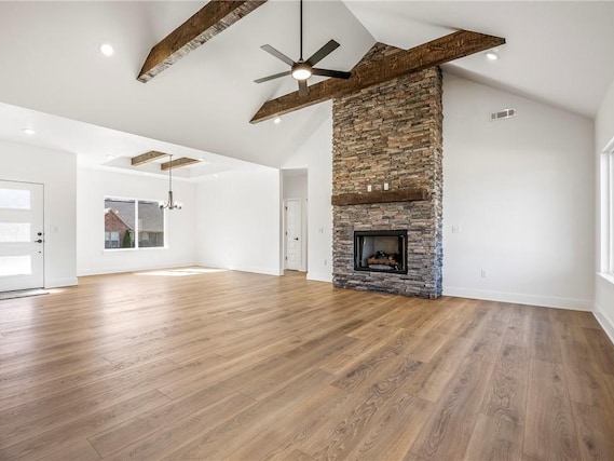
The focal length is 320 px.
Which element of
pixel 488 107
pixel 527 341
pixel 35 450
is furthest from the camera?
pixel 488 107

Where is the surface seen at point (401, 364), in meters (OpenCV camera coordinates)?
(0.84, 1.19, 2.94)

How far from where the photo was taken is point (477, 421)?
6.89ft

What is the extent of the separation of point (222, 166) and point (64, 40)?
5610mm

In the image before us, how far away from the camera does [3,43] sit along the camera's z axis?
3.48 meters

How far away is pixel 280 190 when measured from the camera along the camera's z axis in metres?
8.68

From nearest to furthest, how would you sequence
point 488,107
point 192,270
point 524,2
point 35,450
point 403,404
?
1. point 35,450
2. point 403,404
3. point 524,2
4. point 488,107
5. point 192,270

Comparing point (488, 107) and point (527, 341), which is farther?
point (488, 107)

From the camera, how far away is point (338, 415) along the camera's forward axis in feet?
6.97

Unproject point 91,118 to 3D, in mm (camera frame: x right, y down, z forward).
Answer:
(-3233, -1679, 4725)

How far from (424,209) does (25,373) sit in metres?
5.60

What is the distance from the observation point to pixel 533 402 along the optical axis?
235cm

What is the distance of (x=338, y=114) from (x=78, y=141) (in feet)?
16.9

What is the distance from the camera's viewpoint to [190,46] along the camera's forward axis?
3.96m

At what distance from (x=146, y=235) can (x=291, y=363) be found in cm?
871

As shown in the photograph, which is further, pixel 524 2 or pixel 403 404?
pixel 524 2

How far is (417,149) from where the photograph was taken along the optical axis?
5.78 metres

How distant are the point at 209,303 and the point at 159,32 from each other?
13.0ft

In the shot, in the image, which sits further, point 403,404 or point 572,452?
point 403,404

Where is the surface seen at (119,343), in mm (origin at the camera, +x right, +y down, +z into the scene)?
(-1991, 1200, 3357)

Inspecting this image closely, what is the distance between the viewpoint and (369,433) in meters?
1.95

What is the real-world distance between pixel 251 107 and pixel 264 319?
420 cm

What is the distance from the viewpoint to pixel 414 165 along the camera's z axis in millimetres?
5802
